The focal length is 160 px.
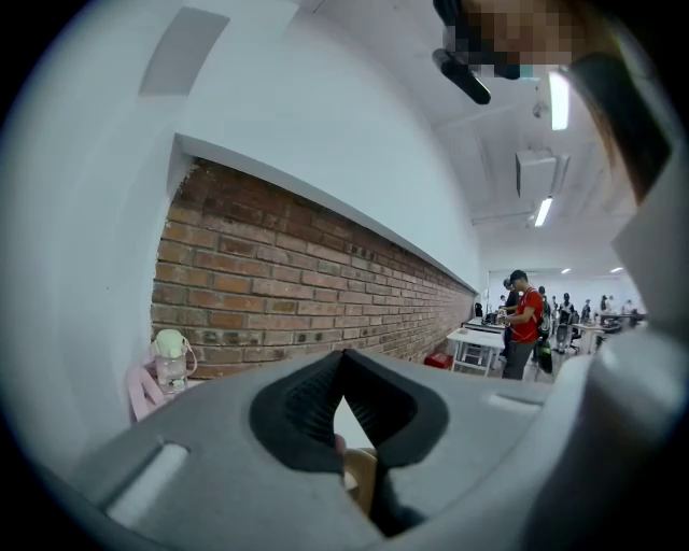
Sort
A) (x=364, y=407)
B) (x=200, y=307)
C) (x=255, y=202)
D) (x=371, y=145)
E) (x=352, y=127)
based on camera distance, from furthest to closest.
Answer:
(x=371, y=145) → (x=352, y=127) → (x=255, y=202) → (x=200, y=307) → (x=364, y=407)

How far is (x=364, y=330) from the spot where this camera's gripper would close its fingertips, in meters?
0.770

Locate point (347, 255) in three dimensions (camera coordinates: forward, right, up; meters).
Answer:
(0.752, 0.019, 0.075)

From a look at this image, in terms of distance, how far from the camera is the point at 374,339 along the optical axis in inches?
34.74

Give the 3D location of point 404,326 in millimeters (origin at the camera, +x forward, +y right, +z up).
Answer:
(1107, 444, -401)

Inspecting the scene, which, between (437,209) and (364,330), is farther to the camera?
(437,209)

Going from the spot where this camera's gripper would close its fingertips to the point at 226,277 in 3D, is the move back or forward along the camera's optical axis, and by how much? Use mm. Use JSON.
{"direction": "forward", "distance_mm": 326}

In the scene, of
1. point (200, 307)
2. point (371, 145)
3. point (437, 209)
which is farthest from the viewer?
point (437, 209)

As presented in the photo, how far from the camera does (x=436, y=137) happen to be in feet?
4.811

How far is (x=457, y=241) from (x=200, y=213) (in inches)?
84.95

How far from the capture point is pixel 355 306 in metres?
0.787

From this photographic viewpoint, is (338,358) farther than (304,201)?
No

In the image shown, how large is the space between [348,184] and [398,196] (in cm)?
36.1

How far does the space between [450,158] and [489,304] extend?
4660 mm

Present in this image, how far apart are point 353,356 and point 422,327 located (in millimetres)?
1488

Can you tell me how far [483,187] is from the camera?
2.095 metres

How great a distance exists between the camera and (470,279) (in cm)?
238.0

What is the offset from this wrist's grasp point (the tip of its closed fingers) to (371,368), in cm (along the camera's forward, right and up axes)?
(-3.0, 0.8, 0.0)

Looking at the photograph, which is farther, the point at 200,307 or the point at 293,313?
the point at 293,313

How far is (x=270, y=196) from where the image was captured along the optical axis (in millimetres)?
520

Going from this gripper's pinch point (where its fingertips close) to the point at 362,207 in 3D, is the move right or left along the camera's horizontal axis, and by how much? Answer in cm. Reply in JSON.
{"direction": "right", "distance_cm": 6.5}

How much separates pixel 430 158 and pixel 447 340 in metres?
2.233

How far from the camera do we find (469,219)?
2555 mm

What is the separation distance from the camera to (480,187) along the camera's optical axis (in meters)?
2.125

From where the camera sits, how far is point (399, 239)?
830mm

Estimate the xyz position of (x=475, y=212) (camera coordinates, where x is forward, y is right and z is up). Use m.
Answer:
(2.773, 2.798, 1.255)

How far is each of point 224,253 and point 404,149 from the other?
1.126 metres
